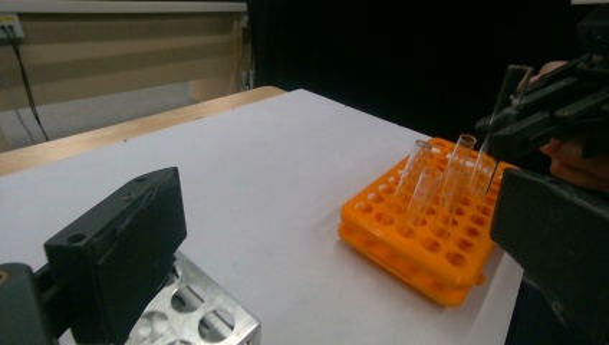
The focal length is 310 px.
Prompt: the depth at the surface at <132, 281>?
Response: 6.6cm

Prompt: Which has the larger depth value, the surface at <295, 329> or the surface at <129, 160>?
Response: The surface at <129, 160>

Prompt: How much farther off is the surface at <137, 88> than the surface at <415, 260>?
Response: 130.6cm

